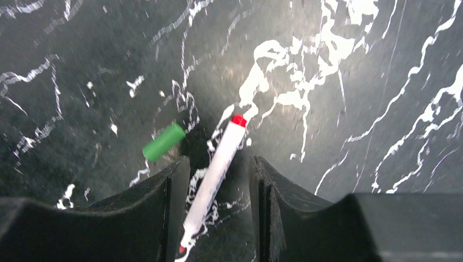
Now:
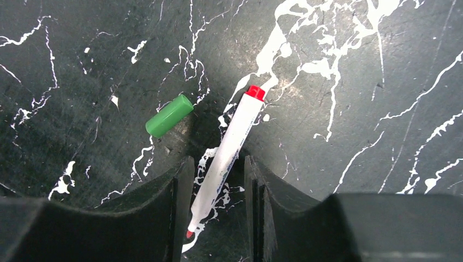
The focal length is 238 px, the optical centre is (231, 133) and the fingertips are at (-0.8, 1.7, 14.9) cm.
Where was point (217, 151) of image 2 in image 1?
[206, 172]
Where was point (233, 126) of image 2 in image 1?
[220, 149]
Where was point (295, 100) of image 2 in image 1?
[273, 126]
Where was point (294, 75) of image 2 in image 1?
[271, 105]
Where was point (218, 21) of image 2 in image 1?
[206, 61]
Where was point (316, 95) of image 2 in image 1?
[291, 122]
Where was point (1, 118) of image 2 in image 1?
[5, 146]
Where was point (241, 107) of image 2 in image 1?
[226, 134]
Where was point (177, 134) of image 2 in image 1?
[170, 158]
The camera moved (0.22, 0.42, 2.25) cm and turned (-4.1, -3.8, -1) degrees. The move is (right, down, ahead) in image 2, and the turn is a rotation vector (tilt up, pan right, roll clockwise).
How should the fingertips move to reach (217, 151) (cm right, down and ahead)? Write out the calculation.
Match in image 1: (206, 172)
Lens distortion: small
Without the rotation = (206, 172) rotated by (4.1, 3.8, 1) degrees = (222, 154)
Parallax in x = 222 - 217 = 5 px, too small to triangulate
Depth by eye ≈ 15.2 cm
Right of the camera = (x - centre x) · depth / focal length = (217 - 231) · 15.2 / 238 = -0.9 cm
Down from the camera = (y - centre y) · depth / focal length = (151 - 133) · 15.2 / 238 = 1.1 cm
Offset = (right, down, depth) - fingertips = (-0.9, 1.1, 15.2) - (-0.8, 1.7, 14.9) = (-0.1, -0.6, 0.3) cm
If I closed now, would that point be between the fingertips? maybe
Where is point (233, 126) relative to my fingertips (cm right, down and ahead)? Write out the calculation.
Match in image 1: (220, 149)
Lens distortion: small
Without the rotation = (220, 149) rotated by (4.1, 3.8, 1) degrees = (236, 132)
Parallax in y = 132 - 126 = 6 px, too small to triangulate
Depth by eye ≈ 14.6 cm
Right of the camera = (x - centre x) · depth / focal length = (233 - 231) · 14.6 / 238 = 0.1 cm
Down from the camera = (y - centre y) · depth / focal length = (126 - 133) · 14.6 / 238 = -0.4 cm
Offset = (right, down, depth) - fingertips = (0.1, -0.4, 14.6) - (-0.8, 1.7, 14.9) = (0.9, -2.1, -0.3) cm
If I closed now, would that point be between the fingertips? maybe
